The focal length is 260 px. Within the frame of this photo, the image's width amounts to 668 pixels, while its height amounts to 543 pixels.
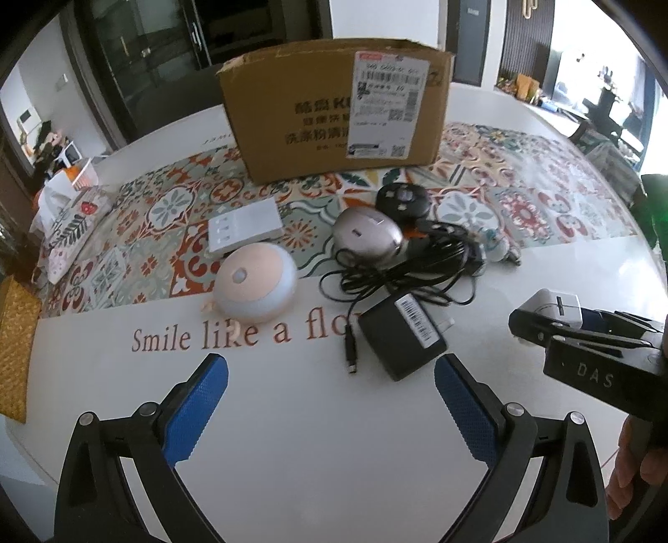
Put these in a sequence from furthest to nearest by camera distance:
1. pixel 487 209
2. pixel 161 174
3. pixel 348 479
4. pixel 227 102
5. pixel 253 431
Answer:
pixel 161 174 > pixel 487 209 > pixel 227 102 > pixel 253 431 > pixel 348 479

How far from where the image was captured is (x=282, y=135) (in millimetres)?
232

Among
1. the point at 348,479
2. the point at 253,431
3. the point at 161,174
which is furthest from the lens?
the point at 161,174

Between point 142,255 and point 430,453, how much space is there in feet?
1.192

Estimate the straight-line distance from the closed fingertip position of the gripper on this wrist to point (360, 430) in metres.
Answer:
0.075

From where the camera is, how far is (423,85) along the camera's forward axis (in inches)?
7.40

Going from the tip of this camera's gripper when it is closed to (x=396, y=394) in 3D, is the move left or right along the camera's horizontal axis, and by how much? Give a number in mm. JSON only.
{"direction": "right", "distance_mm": 47}

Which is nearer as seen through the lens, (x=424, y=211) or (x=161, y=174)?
(x=424, y=211)

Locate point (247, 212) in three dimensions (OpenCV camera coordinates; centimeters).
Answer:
(-8.5, -7.2, 24.5)

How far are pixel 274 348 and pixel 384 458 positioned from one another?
117 millimetres

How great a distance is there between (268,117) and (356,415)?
27.3 cm

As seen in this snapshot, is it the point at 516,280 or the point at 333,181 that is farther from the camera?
the point at 333,181

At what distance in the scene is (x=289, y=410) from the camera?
168mm

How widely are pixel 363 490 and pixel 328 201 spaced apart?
26.8 cm

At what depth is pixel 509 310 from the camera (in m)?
0.188

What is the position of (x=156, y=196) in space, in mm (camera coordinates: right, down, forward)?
(-279, -140, 323)

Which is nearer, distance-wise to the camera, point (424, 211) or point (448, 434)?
point (448, 434)

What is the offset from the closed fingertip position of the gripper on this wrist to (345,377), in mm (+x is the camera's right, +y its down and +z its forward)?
(11, 33, 47)

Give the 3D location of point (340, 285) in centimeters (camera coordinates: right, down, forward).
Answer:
(0.7, 0.1, 20.2)

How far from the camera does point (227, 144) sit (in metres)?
0.370

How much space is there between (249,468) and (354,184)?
0.964 feet

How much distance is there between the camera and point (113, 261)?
0.864ft

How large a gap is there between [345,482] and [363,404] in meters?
0.060

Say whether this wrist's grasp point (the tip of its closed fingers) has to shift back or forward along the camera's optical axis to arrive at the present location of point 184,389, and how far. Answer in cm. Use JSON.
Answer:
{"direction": "back", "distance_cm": 5.1}

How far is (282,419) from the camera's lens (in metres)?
0.165

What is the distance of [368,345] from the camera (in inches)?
7.39

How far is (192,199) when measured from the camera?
29.9cm
